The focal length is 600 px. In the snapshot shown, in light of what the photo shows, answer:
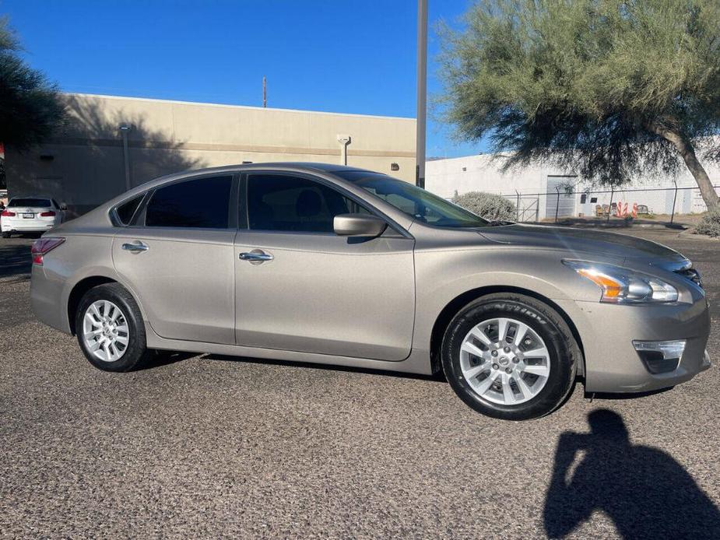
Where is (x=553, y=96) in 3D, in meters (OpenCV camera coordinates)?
(5.96, -5.37, 18.56)

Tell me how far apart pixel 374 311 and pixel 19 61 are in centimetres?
2485

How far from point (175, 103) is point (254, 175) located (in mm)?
28889

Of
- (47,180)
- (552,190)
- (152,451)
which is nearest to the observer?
(152,451)

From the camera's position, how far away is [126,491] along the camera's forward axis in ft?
9.59

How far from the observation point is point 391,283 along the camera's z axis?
3.95 m

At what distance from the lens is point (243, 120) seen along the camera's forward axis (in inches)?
1275

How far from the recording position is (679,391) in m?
4.25

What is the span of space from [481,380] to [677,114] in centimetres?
1866

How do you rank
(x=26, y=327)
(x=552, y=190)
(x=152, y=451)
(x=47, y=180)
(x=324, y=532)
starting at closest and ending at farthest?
1. (x=324, y=532)
2. (x=152, y=451)
3. (x=26, y=327)
4. (x=47, y=180)
5. (x=552, y=190)

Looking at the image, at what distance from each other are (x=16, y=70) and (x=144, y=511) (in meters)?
25.1

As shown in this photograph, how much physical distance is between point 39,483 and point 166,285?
72.9 inches

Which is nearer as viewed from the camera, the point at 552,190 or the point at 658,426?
the point at 658,426

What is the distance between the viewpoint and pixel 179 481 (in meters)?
3.02

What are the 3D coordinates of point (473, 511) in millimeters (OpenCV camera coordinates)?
(514, 1093, 2719)

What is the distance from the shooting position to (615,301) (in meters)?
3.48

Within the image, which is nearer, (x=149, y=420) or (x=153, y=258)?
(x=149, y=420)

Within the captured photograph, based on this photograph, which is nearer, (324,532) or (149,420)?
(324,532)

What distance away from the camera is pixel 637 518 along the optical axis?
264 centimetres

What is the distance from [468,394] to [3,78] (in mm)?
24244

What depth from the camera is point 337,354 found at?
414 cm

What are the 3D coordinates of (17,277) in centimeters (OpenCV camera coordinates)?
(-586, 13, 1029)

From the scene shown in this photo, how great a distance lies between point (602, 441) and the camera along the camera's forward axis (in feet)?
11.3
